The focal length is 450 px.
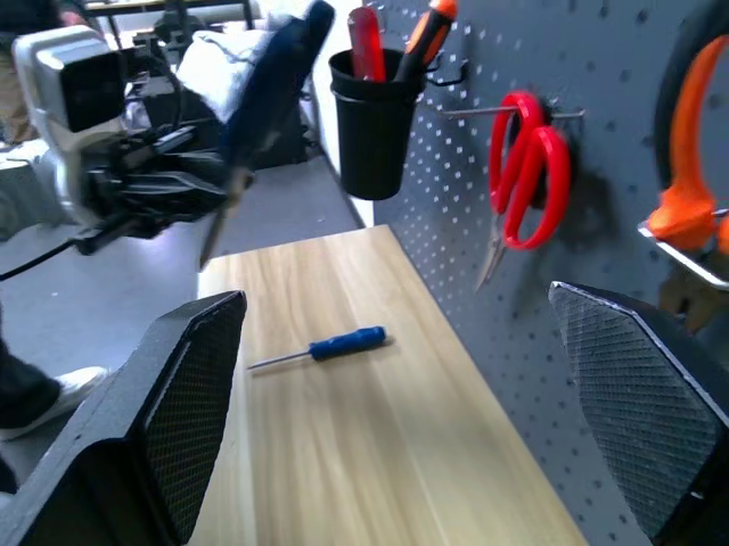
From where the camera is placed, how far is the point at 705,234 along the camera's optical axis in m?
0.15

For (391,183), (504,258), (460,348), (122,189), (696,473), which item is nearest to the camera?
(696,473)

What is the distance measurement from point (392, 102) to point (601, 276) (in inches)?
8.15

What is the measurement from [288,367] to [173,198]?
0.25 metres

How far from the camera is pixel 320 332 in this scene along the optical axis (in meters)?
0.53

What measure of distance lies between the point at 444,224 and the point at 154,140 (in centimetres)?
28.5

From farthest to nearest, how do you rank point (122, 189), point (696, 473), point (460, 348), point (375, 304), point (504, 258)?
point (375, 304), point (460, 348), point (504, 258), point (122, 189), point (696, 473)

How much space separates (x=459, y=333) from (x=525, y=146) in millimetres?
278

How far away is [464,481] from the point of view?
1.216 ft

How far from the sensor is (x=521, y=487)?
1.190ft

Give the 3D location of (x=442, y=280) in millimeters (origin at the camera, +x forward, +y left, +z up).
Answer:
(521, -98, -9)

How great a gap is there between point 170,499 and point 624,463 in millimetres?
75

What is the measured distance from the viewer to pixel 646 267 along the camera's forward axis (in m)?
0.22

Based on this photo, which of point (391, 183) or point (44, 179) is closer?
point (44, 179)

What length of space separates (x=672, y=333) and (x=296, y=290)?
548mm

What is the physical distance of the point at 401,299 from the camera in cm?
57.1

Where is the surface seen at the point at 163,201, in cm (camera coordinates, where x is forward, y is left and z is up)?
(30.2, 13.1, 4.8)

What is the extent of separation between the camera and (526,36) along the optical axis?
271mm

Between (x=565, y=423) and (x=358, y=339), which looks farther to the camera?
(x=358, y=339)

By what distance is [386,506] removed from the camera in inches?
14.14

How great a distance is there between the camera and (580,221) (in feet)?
0.84

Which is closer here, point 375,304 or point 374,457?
point 374,457

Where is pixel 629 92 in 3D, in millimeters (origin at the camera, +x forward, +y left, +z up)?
(210, -128, 85)
